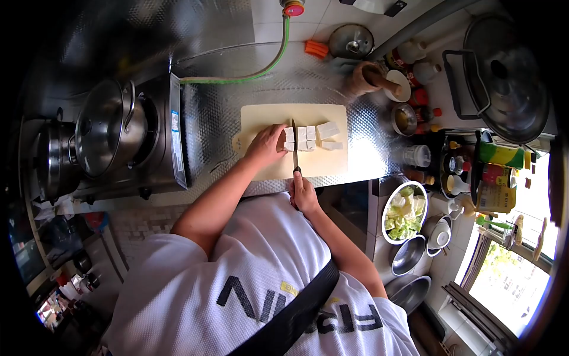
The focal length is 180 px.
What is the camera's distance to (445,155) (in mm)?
510

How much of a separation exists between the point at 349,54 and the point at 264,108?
34.7 cm

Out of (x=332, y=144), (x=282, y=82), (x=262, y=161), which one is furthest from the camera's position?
(x=282, y=82)

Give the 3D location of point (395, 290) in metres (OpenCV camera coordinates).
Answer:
(0.551, 0.539, 0.664)

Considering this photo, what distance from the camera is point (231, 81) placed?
1.641 feet

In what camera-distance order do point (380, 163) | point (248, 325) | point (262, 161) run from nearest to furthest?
point (248, 325), point (262, 161), point (380, 163)

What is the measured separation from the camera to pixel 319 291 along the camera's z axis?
22.5cm

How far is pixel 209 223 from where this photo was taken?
32.5cm

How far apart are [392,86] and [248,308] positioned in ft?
1.876

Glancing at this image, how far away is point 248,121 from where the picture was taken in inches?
21.12

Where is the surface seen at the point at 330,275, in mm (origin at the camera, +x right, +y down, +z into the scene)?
(79, 161, 279)

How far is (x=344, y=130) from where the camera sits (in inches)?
22.56

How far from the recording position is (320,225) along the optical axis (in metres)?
0.429

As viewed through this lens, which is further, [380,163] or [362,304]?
[380,163]

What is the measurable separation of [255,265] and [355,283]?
0.183 m

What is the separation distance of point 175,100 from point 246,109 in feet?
0.759

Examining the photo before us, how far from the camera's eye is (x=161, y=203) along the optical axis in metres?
1.194

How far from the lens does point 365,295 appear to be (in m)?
0.216

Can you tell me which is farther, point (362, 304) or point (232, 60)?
point (232, 60)

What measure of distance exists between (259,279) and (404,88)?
75.6cm

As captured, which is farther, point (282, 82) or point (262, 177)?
point (282, 82)

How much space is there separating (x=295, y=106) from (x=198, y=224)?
44.9cm

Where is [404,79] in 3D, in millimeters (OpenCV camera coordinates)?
(458, -390, 506)
